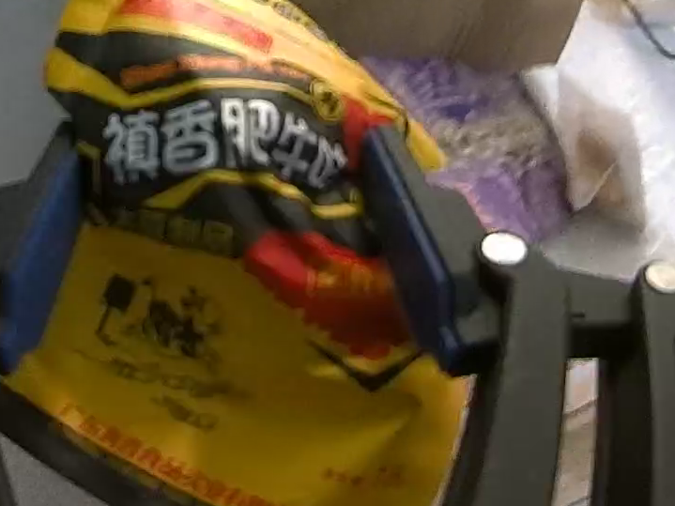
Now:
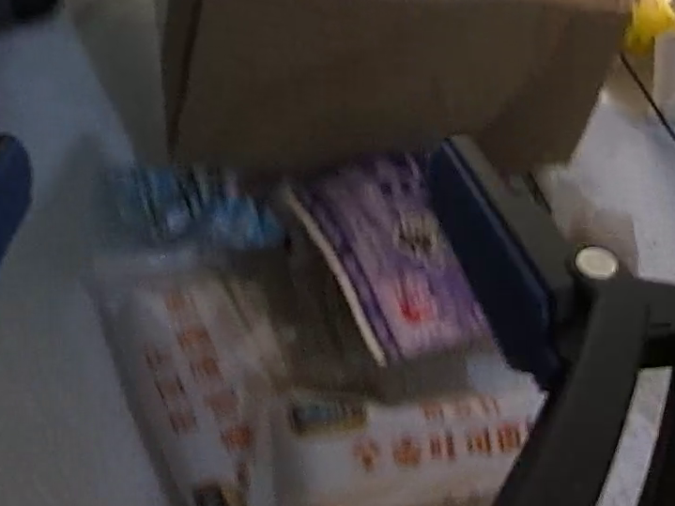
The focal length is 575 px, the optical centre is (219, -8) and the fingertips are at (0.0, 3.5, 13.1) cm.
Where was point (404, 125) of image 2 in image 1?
[400, 18]
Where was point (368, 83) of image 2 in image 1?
out of view
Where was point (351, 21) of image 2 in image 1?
out of view
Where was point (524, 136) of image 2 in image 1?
[515, 34]
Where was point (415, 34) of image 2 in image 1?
out of view
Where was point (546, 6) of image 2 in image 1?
out of view
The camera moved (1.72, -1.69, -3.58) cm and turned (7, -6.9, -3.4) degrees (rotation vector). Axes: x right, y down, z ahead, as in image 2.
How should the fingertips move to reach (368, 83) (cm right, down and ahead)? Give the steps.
In image 1: out of view, so can't triangulate
Depth by eye ~ 25.7 cm
Right of the camera ~ 6.9 cm
Down from the camera ~ 4.2 cm
From the fingertips = (right, down, depth) - fingertips = (6.9, 4.2, 25.7) - (0.0, 3.5, 13.1) = (6.9, 0.7, 12.6) cm
If I closed now, would that point be between the fingertips? no
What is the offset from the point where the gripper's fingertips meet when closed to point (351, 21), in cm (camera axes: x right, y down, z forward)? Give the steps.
In image 1: out of view, so can't triangulate
Depth by eye ~ 24.2 cm
Right of the camera = (x - centre x) * depth / focal length = (351 - 219) * 24.2 / 575 = 5.6 cm
Down from the camera = (y - centre y) * depth / focal length = (21 - (-8)) * 24.2 / 575 = 1.2 cm
From the fingertips = (right, down, depth) - fingertips = (5.6, 1.2, 24.2) - (0.0, 3.5, 13.1) = (5.6, -2.3, 11.1) cm
If I closed now, would that point be between the fingertips? no
